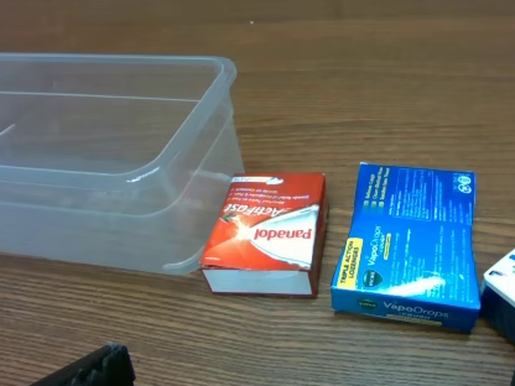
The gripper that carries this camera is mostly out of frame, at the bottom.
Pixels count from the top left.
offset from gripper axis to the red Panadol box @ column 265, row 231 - left 1.3 inches and down 1.6 inches
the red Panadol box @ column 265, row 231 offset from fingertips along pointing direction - 6.2 inches
